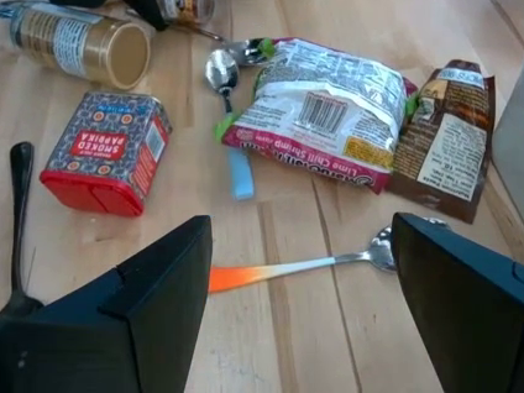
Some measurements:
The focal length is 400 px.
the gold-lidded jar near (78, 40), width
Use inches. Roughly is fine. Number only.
2
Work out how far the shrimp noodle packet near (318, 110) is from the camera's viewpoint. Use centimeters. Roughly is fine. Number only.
28
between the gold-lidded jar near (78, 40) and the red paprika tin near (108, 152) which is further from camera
gold-lidded jar
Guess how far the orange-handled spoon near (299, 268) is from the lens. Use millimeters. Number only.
271
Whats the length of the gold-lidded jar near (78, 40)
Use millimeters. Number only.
125
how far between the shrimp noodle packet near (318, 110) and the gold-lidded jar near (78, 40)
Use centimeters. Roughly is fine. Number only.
21
